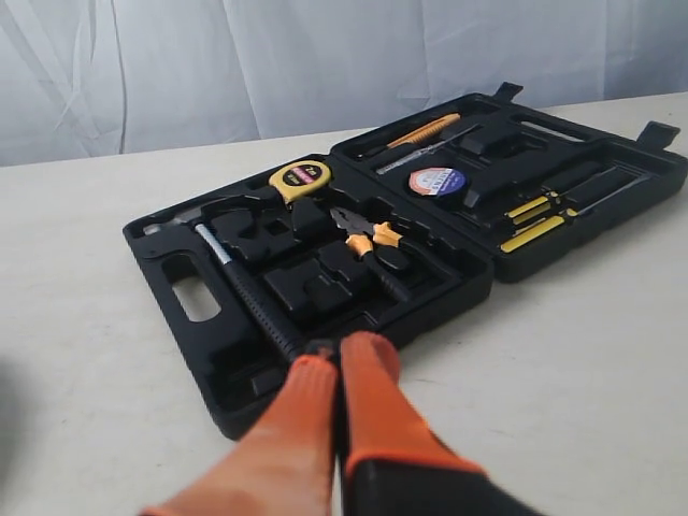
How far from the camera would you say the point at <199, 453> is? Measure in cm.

31.2

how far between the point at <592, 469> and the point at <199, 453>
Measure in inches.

8.4

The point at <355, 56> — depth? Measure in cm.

69.6

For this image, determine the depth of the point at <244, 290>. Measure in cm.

39.0

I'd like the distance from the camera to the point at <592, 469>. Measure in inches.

10.7

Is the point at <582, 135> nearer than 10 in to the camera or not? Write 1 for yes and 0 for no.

0

